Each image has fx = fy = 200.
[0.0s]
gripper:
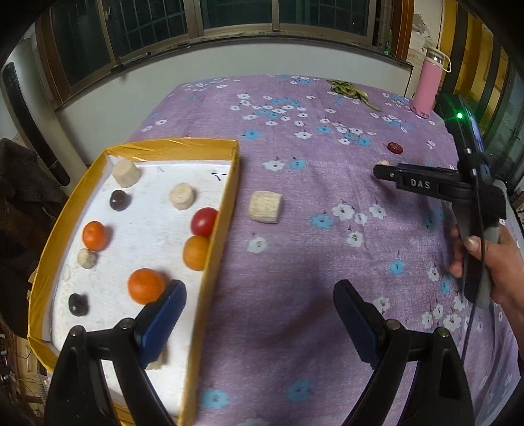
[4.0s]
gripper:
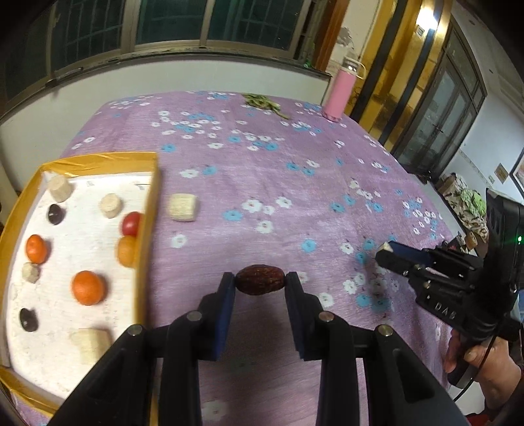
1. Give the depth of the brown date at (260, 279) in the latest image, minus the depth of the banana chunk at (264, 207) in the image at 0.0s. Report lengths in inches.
-3.1
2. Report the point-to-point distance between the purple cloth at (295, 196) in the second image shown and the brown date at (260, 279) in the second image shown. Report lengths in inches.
7.7
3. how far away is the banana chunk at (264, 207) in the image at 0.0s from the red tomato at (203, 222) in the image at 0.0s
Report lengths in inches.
2.3
